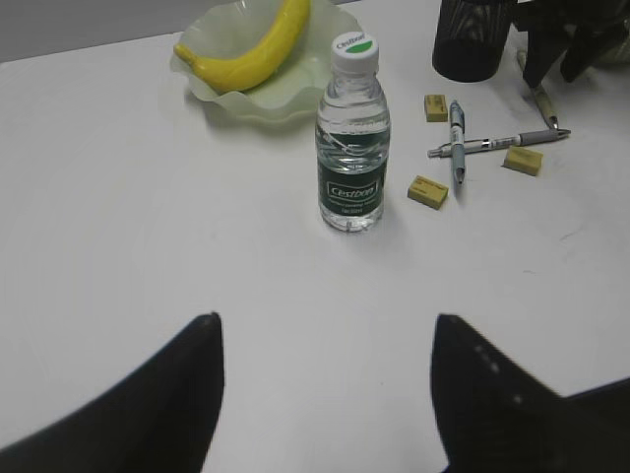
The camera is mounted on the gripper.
> How far does the camera sit from the point at [360, 114], in inches? Reply in plain English.
I'd estimate 13.5 inches.
> From where this photo was taken, how far away is the point at [430, 237], in inches? Reply in plain English.
Its depth is about 16.8 inches.
> closer one? the point at [521, 440] / the point at [27, 429]
Reply in plain English.
The point at [521, 440].
> How far is the point at [624, 63] from me, looking through this camera, in inches? Reply in plain English.
About 22.5 inches.
